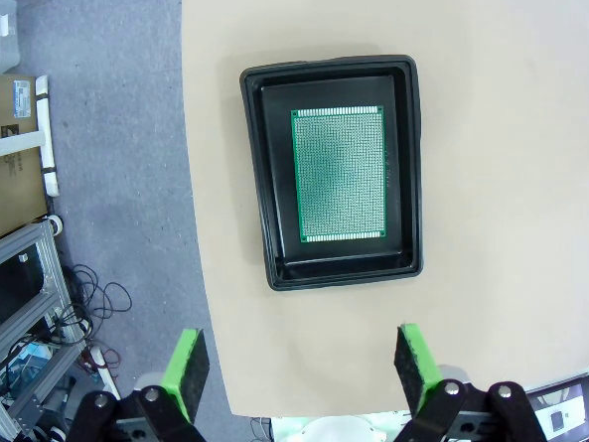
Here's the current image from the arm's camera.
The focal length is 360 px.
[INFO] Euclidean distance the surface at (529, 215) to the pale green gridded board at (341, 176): 21 cm
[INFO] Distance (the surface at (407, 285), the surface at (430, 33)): 24 cm
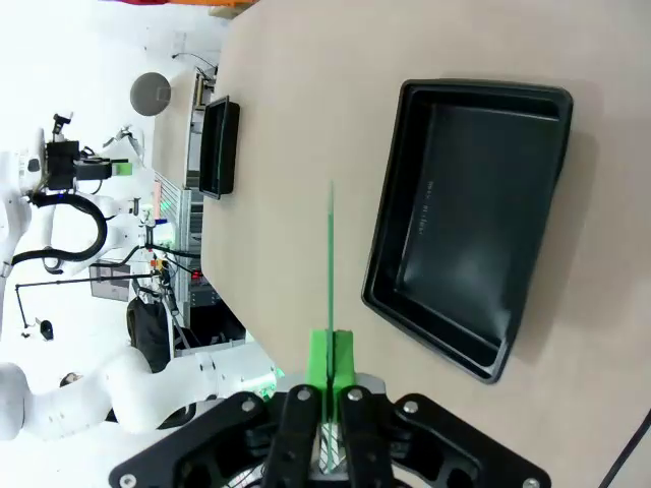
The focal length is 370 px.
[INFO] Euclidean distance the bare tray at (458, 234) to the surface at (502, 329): 8 cm
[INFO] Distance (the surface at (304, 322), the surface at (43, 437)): 69 cm
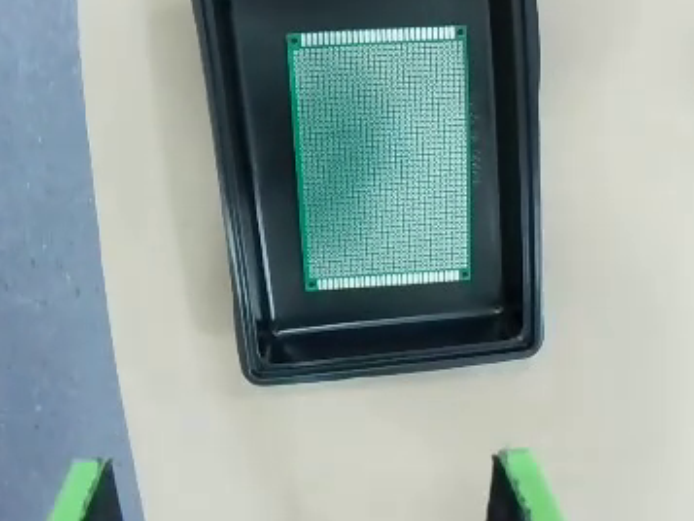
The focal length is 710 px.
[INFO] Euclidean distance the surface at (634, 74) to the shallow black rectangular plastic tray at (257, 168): 18 cm
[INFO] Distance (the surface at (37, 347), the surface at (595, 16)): 126 cm
